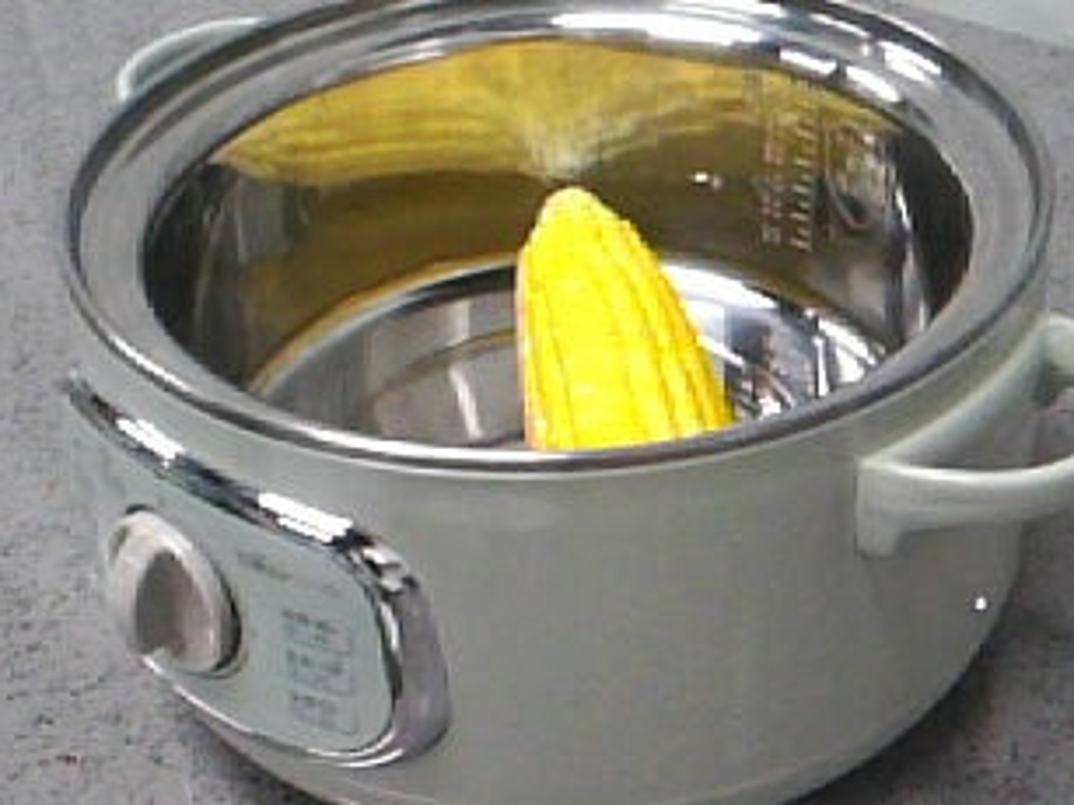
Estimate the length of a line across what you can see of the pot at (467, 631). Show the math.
Real size ≈ 21.7 cm
Edges: (93, 496), (1048, 314)
Apparent size = √((1048 − 93)² + (496 − 314)²) = 972 px
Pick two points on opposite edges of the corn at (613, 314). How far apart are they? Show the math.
Real size ≈ 4.4 cm
Edges: (519, 323), (682, 308)
Apparent size = √((682 − 519)² + (323 − 308)²) = 164 px
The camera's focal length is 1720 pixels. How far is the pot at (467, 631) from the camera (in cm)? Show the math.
Depth = focal length × real size / apparent size = 1720 × 21.7 / 972 = 38.4 cm
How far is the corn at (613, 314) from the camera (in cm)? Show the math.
Depth = focal length × real size / apparent size = 1720 × 4.4 / 164 = 46.1 cm
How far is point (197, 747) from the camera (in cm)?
46.0
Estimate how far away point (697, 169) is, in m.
0.513
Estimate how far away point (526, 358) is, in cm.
45.8
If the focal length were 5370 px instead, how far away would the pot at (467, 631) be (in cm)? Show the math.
Depth = focal length × real size / apparent size = 5370 × 21.7 / 972 = 119.9 cm
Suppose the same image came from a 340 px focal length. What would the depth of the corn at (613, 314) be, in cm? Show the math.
Depth = focal length × real size / apparent size = 340 × 4.4 / 164 = 9.1 cm
